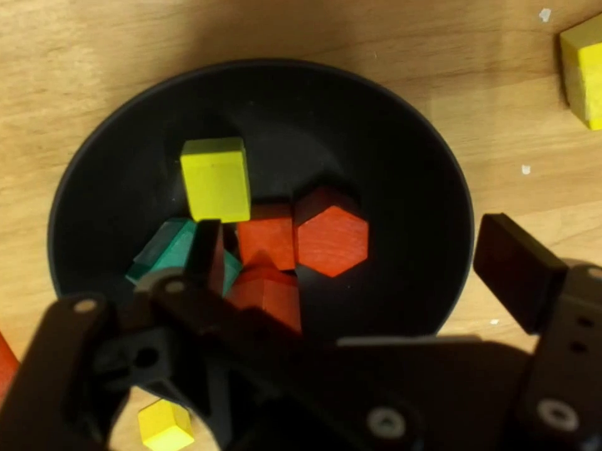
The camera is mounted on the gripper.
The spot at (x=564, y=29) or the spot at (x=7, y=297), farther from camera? The spot at (x=7, y=297).
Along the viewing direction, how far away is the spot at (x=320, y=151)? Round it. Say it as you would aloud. Twenty-three centimetres.
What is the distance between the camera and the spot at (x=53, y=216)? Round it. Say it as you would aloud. Seventeen centimetres.
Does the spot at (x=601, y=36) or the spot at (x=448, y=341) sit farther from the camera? The spot at (x=601, y=36).
